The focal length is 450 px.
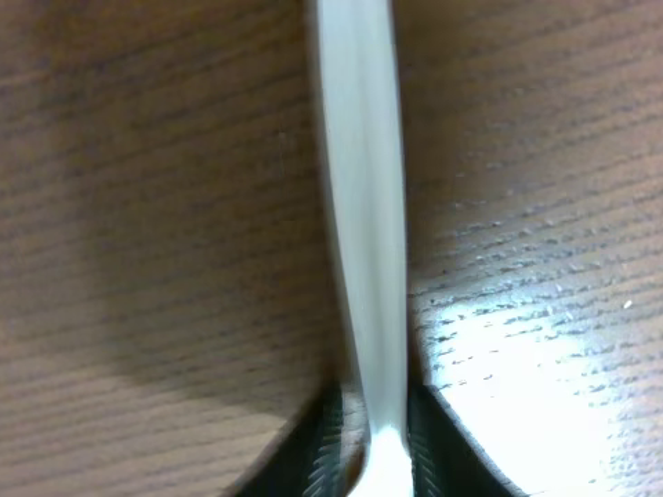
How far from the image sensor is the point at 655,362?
89 millimetres

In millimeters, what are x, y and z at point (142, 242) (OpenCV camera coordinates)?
(-34, -1, 86)

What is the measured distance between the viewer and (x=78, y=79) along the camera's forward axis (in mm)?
76

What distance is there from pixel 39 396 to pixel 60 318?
0.021m

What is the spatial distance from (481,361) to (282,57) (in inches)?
2.72

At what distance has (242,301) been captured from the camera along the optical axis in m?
0.089

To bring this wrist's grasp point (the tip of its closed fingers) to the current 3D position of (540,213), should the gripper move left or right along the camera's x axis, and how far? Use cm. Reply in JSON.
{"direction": "right", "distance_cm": 3.1}

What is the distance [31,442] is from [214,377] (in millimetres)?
45

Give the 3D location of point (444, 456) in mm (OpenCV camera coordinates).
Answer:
(16, 29, 61)

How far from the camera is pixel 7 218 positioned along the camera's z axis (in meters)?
0.085

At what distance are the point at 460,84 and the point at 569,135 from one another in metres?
0.021

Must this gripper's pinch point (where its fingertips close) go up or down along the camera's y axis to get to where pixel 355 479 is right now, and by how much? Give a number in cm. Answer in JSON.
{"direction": "down", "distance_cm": 2.0}

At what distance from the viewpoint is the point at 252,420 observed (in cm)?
9.9

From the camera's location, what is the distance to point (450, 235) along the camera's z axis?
0.269ft

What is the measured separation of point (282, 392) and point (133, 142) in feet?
0.185

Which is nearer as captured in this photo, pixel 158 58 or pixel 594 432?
pixel 158 58

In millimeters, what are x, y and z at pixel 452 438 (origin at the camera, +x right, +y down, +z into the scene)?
(18, 29, 66)

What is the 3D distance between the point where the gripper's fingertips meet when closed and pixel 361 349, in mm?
14

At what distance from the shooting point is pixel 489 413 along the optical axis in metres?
0.095

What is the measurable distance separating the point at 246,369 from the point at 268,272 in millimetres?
23

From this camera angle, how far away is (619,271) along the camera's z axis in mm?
82

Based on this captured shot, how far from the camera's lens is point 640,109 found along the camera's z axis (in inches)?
2.83

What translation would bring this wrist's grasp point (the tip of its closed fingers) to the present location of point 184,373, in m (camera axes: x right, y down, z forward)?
(-0.038, -0.008, 0.001)
